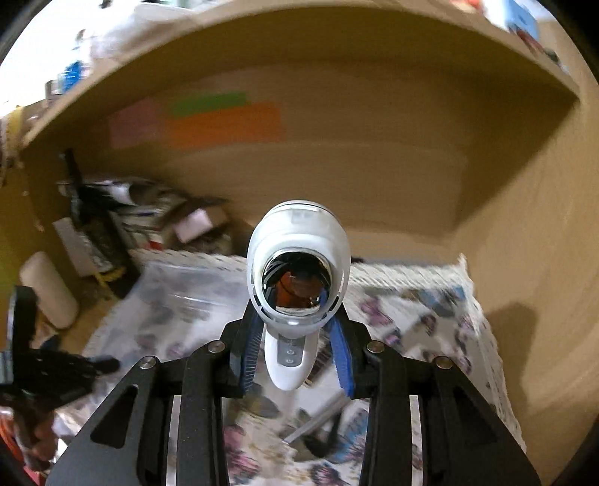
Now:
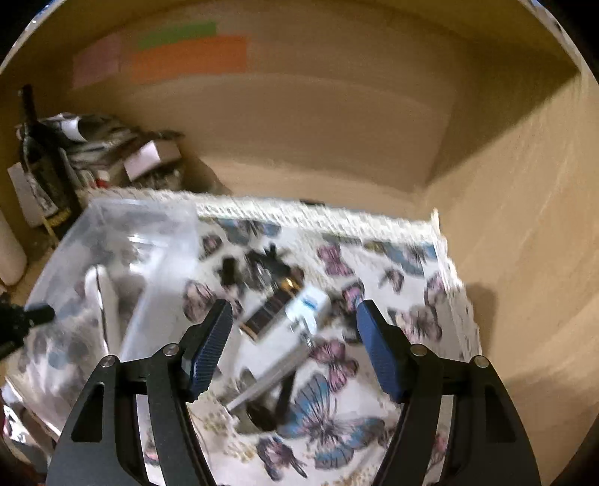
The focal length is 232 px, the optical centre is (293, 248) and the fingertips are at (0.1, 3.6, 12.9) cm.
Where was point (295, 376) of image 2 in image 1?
[343, 413]
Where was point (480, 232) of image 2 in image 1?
[502, 272]
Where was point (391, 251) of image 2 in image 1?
[424, 297]
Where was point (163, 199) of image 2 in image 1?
[215, 261]
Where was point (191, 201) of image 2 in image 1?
[243, 264]
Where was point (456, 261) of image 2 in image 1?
[482, 301]
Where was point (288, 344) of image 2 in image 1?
[336, 387]
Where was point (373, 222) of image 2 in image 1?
[407, 272]
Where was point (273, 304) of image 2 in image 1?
[324, 355]
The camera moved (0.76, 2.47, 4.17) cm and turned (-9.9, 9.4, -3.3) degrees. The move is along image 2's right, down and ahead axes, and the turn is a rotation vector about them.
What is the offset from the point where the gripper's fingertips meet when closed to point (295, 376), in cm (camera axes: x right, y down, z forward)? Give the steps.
In image 1: (343, 413)
Lens distortion: too large to triangulate
Estimated depth ~ 18.8 cm
Right of the camera ~ 0.2 cm
Down from the camera ~ 11.7 cm
Offset = (right, down, depth) - fingertips = (0.2, 11.7, 18.8) - (0.1, 3.6, 12.9) = (0.1, 8.1, 5.9) cm
Would closing now pinch that exact spot? no
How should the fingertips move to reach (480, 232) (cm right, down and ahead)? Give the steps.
In image 1: (502, 272)
Lens distortion: too large to triangulate
Estimated depth ~ 20.7 cm
Right of the camera ~ 22.2 cm
Down from the camera ~ -1.9 cm
Offset = (right, down, depth) - fingertips = (22.2, -1.9, 20.7) - (0.1, 3.6, 12.9) = (22.1, -5.5, 7.8) cm
Would closing now pinch that exact spot? no
